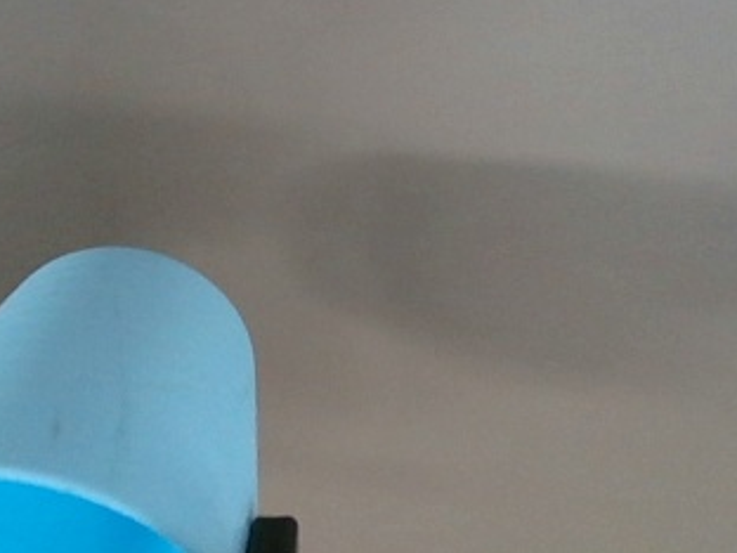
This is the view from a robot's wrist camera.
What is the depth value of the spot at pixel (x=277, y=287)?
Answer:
The spot at pixel (x=277, y=287) sits about 30.2 cm away.
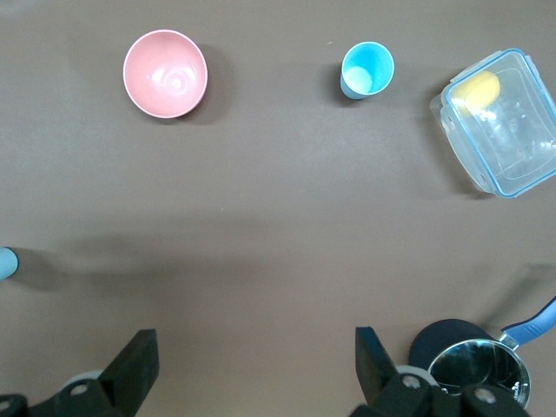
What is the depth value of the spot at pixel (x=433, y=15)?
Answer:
The spot at pixel (x=433, y=15) sits about 56.4 cm away.
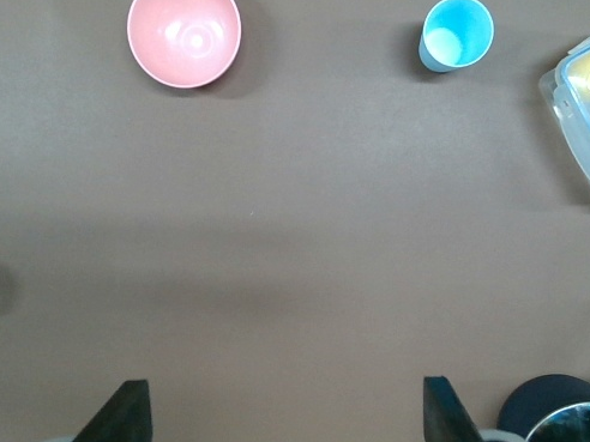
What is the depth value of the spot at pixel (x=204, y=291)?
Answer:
The spot at pixel (x=204, y=291) sits about 64.3 cm away.
